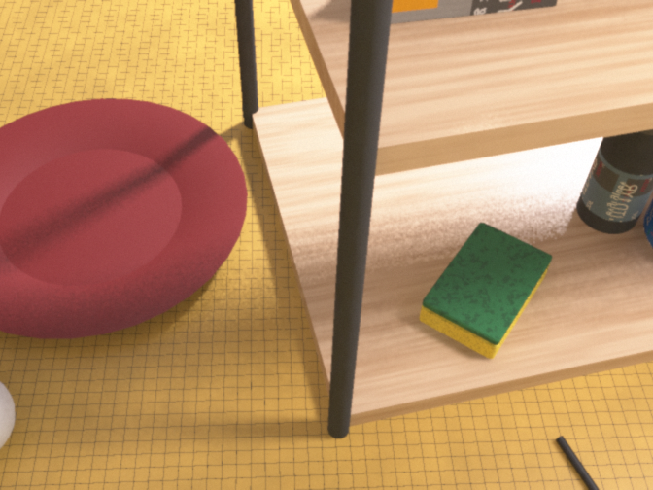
Prompt: How far does the spot at pixel (187,72) lie from the point of view of this shot (cm)? Just the number.
Response: 74.5

Prompt: In this photo, does the sponge @ (485,289) lie less than 90 cm from the point the shot was taken from?
Response: yes

Prompt: distance from the spot at pixel (588,80) to the spot at pixel (554,72) (cm)? Just the number.
Response: 1.5

Prompt: Could you estimate how far the bottle @ (623,179) is from the camera (cm)? Just the number.
Response: 56.4

Prompt: distance the plate @ (84,218) and the bottle @ (623,179)
Report lengths in cm. Just the number.
Response: 40.6

